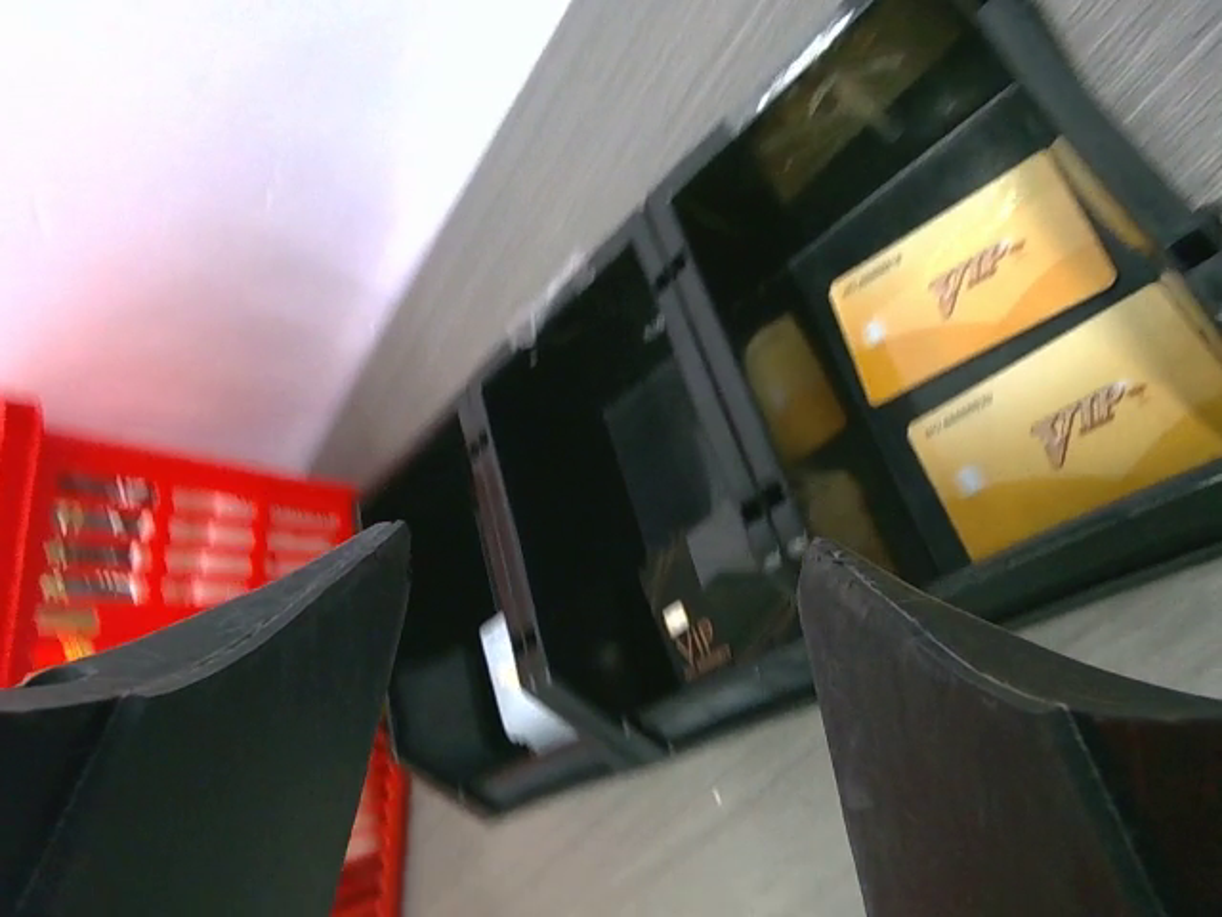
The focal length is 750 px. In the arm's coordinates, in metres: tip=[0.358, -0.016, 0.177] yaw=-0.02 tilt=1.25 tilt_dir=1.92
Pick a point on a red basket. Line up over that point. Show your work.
Red basket: at (90, 549)
Going straight down, the gripper lands at: (942, 576)
Gap right in the image ≈ -0.299 m
Gap up in the image ≈ 0.014 m
Image right, in the arm's axes = (cos(yaw), sin(yaw)) = (cos(-0.02), sin(-0.02)) = (1.000, -0.020)
Image up, in the arm's axes = (-sin(yaw), cos(yaw)) = (0.020, 1.000)
Move = gap right × image right + gap up × image up = -0.299 × (1.000, -0.020) + 0.014 × (0.020, 1.000) = (-0.299, 0.020) m
New position = tip + move = (0.358, -0.016) + (-0.299, 0.020) = (0.059, 0.004) m
Length of the move = √((-0.299)² + 0.020²) = 0.300 m
Lined up to begin with (within 0.02 m)? 0.300 ≥ 0.02, so no
